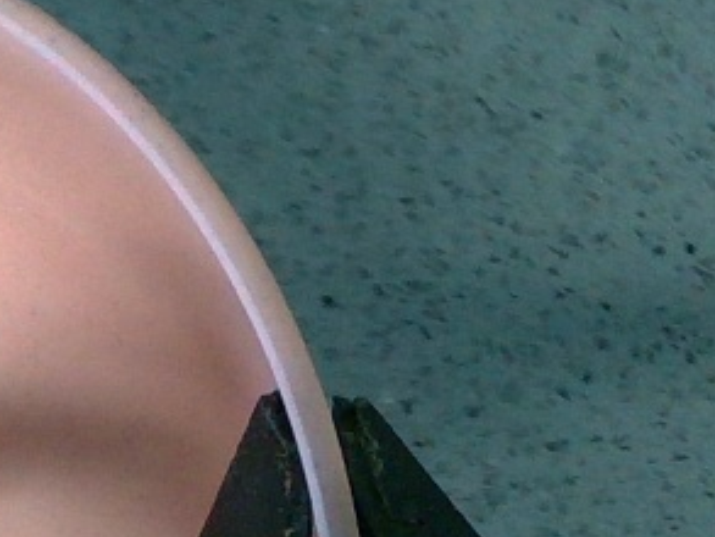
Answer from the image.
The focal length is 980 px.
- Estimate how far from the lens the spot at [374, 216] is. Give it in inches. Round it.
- approximately 8in
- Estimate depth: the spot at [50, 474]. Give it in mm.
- approximately 130mm
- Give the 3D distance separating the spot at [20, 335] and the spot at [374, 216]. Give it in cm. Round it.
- approximately 8cm
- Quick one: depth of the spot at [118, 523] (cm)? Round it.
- approximately 13cm
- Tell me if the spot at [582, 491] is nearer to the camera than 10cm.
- no
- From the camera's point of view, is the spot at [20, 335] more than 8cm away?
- yes
